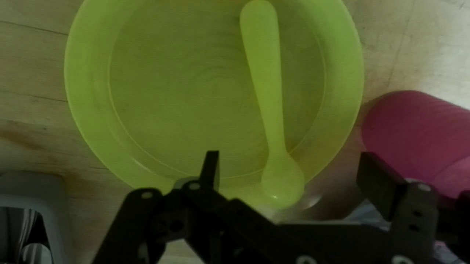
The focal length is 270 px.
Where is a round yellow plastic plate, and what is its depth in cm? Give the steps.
Position in the image: (165, 92)
Opposite edges: (70, 108), (359, 108)
Size in pixels = 359 - 70 = 289 px
True size ~ 18.3 cm
Depth = focal length * true size / size in pixels = 270 * 18.3 / 289 = 17.1 cm
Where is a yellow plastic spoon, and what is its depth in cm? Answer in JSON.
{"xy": [271, 106], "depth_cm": 19.0}
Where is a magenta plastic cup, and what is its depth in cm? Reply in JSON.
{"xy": [422, 136], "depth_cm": 15.3}
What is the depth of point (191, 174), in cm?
22.5
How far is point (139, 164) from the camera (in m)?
0.206
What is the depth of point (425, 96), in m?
0.183
